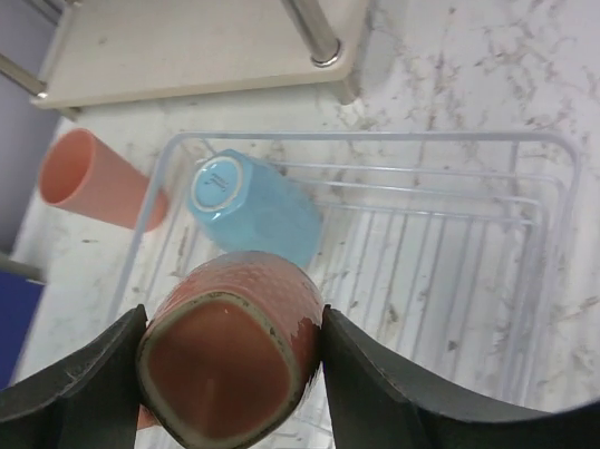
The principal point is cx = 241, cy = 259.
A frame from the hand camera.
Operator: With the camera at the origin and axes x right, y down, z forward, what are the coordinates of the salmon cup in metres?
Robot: (-0.004, 0.033, 0.121)
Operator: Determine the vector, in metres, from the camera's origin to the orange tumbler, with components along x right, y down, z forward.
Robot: (-0.145, -0.077, 0.425)
